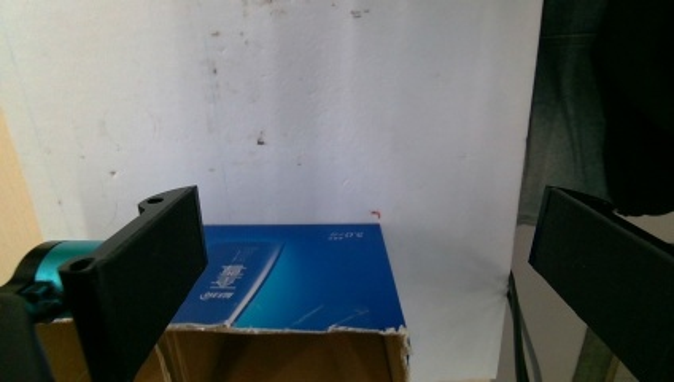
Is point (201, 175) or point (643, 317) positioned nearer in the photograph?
point (643, 317)

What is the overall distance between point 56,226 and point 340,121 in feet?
1.042

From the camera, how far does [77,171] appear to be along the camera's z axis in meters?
0.342

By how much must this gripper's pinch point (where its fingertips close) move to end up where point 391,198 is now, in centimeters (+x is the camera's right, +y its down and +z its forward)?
(4.5, 0.0, 23.6)

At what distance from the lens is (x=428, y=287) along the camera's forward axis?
379 millimetres

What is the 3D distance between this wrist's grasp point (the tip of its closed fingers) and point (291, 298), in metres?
0.139

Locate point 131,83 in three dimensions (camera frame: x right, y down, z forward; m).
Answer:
(-0.191, -0.100, 0.318)

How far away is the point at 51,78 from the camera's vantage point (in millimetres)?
317

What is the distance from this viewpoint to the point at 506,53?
310mm

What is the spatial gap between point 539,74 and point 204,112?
37.6 centimetres

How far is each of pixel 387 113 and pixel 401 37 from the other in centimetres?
6.8

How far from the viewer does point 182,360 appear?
9.36 inches

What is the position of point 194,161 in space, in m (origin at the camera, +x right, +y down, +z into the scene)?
(-0.140, -0.029, 0.338)

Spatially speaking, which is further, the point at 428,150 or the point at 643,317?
the point at 428,150

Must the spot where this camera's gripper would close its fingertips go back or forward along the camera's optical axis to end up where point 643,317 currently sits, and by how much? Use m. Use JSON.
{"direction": "back", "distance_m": 0.046}

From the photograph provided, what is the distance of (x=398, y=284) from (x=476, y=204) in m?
0.119

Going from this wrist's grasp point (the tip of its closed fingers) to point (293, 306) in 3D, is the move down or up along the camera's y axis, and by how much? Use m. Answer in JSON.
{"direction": "down", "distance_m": 0.066}

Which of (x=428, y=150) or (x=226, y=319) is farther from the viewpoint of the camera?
(x=428, y=150)

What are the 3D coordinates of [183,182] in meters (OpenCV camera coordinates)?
(-0.154, -0.009, 0.344)

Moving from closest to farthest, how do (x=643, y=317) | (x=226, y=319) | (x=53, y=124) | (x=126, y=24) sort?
(x=643, y=317) → (x=226, y=319) → (x=126, y=24) → (x=53, y=124)

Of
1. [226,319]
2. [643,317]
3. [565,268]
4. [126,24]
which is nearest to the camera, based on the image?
[643,317]

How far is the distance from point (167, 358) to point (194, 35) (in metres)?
0.261

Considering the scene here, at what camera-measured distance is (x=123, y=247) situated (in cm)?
6.6

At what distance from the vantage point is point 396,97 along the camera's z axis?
321 mm

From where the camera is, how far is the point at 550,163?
16.27 inches

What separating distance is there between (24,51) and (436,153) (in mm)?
391

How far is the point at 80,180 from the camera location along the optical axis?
34.5cm
